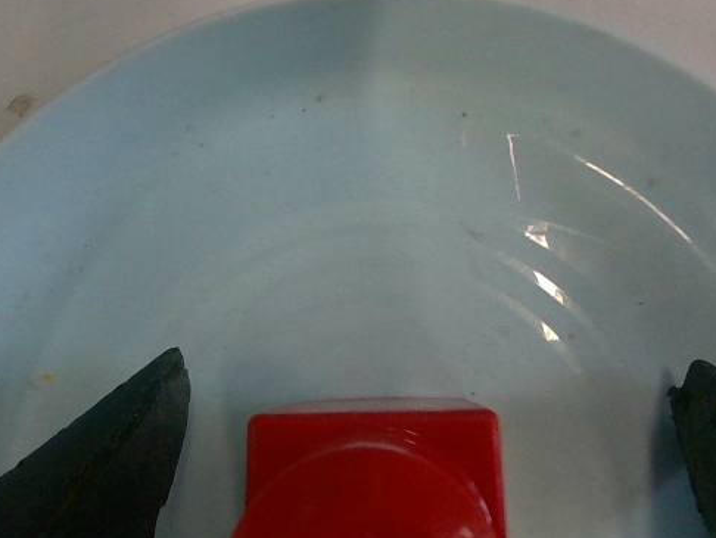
remaining fingertip advance to the pale blue plate (meters) ... 0.031
the red block distance (gripper tips) (meters) ... 0.036
the pale blue plate lateral offset from jaws (meters; positive means right) ... -0.015
